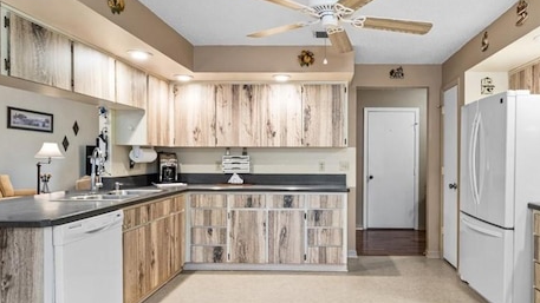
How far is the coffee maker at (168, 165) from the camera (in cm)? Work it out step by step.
Opposite edges: (168, 151), (168, 183)
Real span ≈ 36.8 cm
Span in pixels = 183 - 151 = 32 px
Focal length ≈ 390 px
Distance from the camera = focal length × real span / span in pixels = 390 × 36.8 / 32 = 448.5 cm
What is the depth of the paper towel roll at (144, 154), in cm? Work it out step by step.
Opposite edges: (129, 153), (157, 157)
Real span ≈ 29.6 cm
Span in pixels = √((157 - 129)² + (157 - 153)²) = 28 px
Distance from the camera = focal length × real span / span in pixels = 390 × 29.6 / 28 = 412.3 cm
